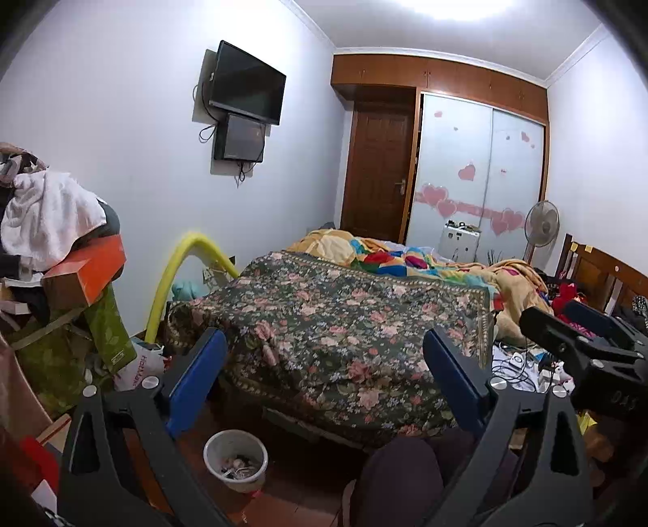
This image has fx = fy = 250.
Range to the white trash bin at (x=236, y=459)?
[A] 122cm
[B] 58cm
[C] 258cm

B

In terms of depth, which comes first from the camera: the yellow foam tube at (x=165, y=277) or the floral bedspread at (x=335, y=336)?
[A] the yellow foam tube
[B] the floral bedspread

B

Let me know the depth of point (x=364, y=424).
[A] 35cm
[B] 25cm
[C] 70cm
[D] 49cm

D

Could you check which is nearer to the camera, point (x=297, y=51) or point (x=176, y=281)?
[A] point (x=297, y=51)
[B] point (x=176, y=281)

B

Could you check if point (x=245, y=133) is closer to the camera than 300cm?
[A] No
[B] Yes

B

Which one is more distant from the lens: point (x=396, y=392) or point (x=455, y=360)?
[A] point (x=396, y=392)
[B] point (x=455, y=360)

A

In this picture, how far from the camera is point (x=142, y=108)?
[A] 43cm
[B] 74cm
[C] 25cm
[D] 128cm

B

